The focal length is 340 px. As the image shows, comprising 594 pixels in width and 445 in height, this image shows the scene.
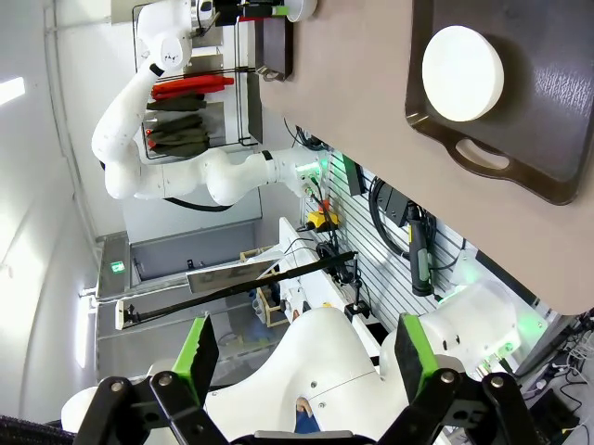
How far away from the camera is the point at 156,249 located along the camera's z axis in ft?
14.78

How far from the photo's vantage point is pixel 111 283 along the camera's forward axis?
12.565 feet

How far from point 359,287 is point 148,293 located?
3.44 metres

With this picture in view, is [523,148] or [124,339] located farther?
[124,339]

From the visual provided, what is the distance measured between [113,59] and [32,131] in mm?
1176

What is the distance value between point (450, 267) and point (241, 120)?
390.2cm

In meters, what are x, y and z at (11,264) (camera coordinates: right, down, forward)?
(-2.443, 0.293, 2.069)

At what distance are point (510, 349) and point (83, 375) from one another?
3739mm

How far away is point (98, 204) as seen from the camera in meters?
3.88

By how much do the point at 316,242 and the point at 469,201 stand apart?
2.836 feet

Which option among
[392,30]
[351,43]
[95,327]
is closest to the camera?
[392,30]

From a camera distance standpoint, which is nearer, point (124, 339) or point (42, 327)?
point (42, 327)

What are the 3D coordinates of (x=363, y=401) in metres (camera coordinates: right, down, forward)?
(0.084, 0.234, 0.412)

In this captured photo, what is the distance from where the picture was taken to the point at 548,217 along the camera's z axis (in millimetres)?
307

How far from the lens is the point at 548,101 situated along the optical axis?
27.0 centimetres

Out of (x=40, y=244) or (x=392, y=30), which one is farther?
(x=40, y=244)

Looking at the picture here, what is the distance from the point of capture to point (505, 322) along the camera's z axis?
50.5 cm

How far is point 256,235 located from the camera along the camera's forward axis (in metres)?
5.25

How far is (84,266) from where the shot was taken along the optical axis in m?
3.56

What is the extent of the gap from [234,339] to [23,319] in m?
2.04

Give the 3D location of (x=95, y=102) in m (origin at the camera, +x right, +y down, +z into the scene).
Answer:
(-2.355, -1.459, 3.148)

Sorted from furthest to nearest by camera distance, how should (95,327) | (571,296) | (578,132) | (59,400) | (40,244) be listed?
1. (95,327)
2. (40,244)
3. (59,400)
4. (571,296)
5. (578,132)

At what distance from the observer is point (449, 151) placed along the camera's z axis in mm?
398
